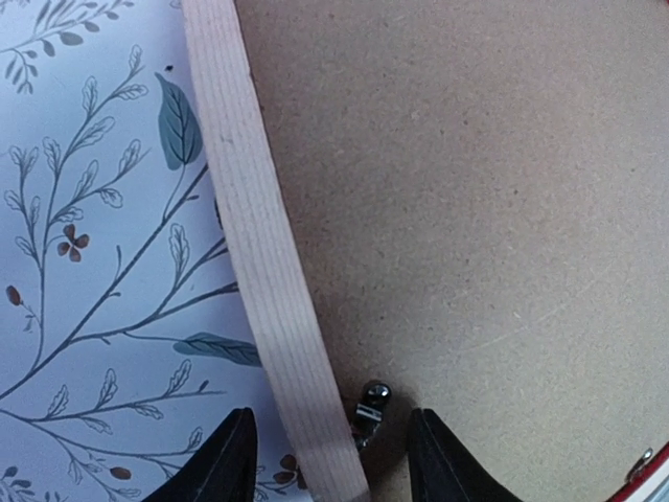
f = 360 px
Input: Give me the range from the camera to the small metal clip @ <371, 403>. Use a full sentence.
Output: Seen from the camera, the small metal clip @ <371, 403> lies at a depth of 9.9 cm.
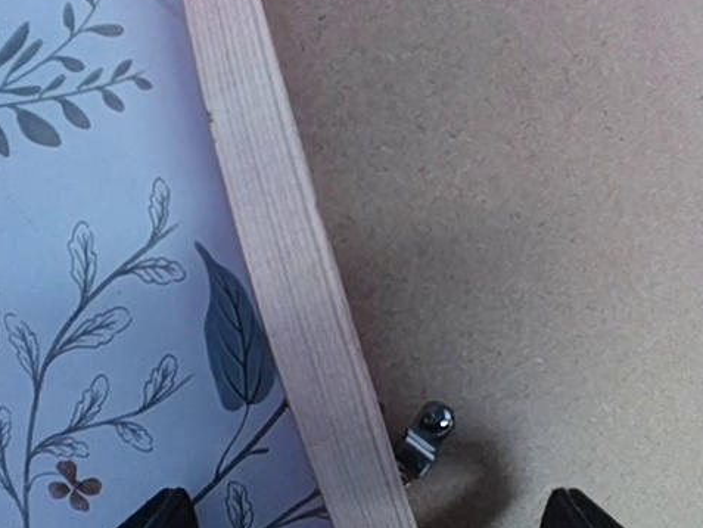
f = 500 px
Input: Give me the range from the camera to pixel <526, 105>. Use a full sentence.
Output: Seen from the camera, pixel <526, 105> lies at a depth of 10.8 cm.
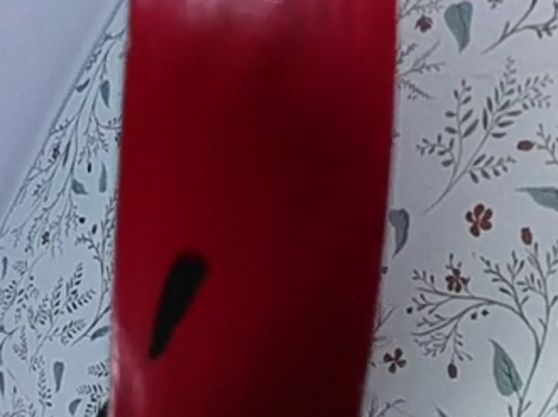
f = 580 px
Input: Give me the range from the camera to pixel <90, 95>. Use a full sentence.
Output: Seen from the camera, pixel <90, 95> lies at a depth of 55.7 cm.
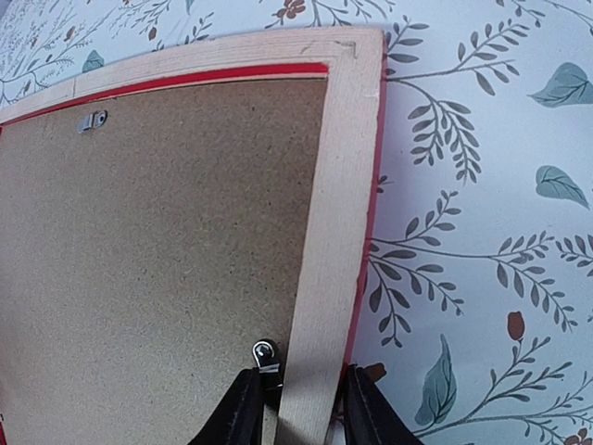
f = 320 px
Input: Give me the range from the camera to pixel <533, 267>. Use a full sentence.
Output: Seen from the camera, pixel <533, 267> lies at a depth of 8.1 cm.
